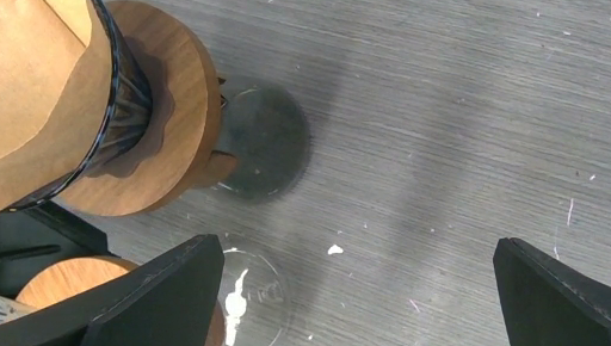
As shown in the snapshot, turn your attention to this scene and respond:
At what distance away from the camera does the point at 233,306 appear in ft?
1.24

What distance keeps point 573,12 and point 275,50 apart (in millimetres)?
201

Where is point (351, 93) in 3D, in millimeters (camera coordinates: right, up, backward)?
(33, 54, -355)

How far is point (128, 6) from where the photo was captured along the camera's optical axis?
0.25 meters

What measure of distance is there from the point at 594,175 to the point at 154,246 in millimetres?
314

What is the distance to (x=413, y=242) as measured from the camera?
33.3cm

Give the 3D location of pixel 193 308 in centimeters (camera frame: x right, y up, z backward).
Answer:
(-2.7, -3.4, -13.2)

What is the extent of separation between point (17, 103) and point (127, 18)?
0.305ft

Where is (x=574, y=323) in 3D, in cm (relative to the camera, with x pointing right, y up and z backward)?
(5.0, -2.8, -8.9)

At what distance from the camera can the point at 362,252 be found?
34.6 cm

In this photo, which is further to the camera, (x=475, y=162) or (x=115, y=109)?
(x=475, y=162)

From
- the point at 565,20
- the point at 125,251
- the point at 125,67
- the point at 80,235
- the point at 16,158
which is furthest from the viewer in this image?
the point at 125,251

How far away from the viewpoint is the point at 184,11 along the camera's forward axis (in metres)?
0.41

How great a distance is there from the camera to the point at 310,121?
36.5 centimetres

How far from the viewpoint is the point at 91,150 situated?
0.604 ft

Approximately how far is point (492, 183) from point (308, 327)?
15.9 cm

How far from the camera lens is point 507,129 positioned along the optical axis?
31.6 centimetres

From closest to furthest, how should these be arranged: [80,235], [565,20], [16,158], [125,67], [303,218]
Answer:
[16,158], [125,67], [80,235], [565,20], [303,218]

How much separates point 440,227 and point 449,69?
0.10 meters

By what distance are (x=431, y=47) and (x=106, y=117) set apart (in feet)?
0.73

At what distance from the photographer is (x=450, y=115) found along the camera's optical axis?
12.97 inches

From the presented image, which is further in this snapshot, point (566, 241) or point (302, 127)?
point (302, 127)

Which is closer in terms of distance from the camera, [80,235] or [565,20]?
[80,235]
